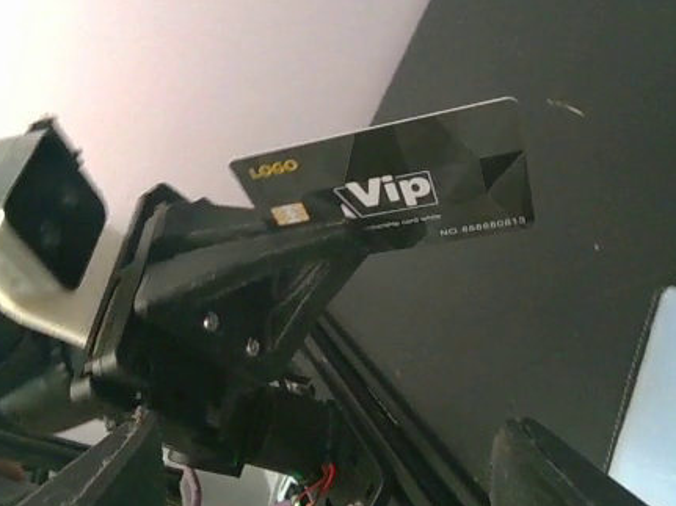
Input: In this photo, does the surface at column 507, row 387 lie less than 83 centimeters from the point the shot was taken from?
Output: Yes.
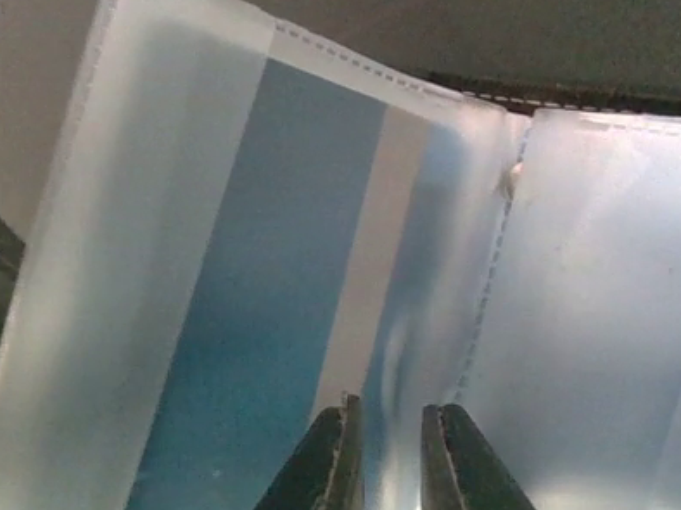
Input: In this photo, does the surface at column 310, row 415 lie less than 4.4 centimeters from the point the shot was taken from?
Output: No.
